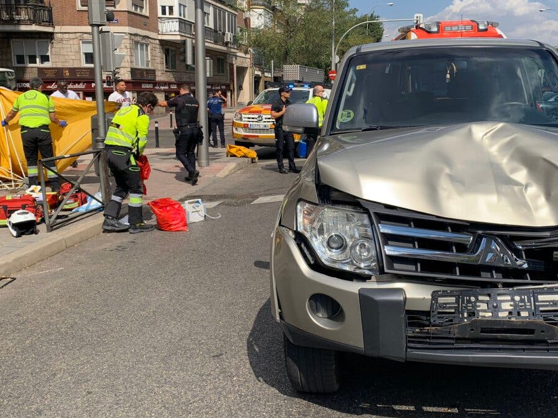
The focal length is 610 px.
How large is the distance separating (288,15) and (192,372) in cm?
3760

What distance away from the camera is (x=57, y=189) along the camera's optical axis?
367 inches

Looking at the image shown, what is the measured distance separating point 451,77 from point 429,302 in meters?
2.22

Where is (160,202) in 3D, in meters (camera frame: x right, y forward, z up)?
(-1.54, 7.89, 0.08)

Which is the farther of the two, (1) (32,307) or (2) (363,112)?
(1) (32,307)

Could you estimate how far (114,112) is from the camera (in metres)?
10.3

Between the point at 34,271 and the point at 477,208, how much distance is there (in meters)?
4.84

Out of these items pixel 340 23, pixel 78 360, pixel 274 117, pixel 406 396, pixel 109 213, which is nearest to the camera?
pixel 406 396

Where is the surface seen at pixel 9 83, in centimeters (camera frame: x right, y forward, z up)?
(-1062, 2406, 495)

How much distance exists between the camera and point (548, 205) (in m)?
2.45

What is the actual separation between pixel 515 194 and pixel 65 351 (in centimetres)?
293

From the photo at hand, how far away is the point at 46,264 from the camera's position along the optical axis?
628 centimetres

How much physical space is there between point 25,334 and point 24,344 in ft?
0.69

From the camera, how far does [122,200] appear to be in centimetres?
769

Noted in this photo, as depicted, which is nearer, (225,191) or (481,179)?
(481,179)

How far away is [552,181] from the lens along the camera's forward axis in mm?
2510

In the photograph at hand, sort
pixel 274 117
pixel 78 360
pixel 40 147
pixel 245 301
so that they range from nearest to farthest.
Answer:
pixel 78 360 < pixel 245 301 < pixel 40 147 < pixel 274 117

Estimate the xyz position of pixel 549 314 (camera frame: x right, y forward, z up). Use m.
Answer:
(1.08, 2.40, -0.42)

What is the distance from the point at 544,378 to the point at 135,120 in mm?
5371

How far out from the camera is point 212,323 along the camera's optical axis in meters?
4.38

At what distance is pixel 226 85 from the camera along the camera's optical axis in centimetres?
5382

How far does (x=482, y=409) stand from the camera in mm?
3026

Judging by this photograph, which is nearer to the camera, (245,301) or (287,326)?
(287,326)
